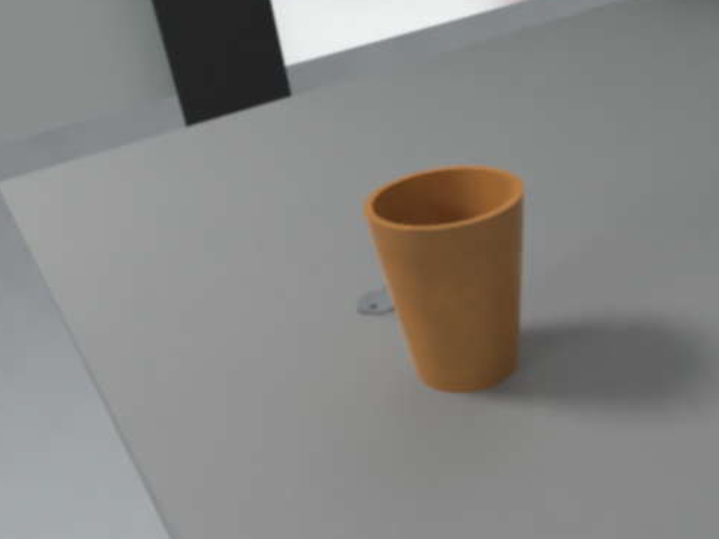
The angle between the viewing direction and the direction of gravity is 64°.
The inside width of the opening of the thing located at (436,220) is 0.07 metres.
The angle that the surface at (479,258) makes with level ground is 84°.
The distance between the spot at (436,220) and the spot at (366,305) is 0.09 metres.
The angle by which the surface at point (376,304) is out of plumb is 88°.
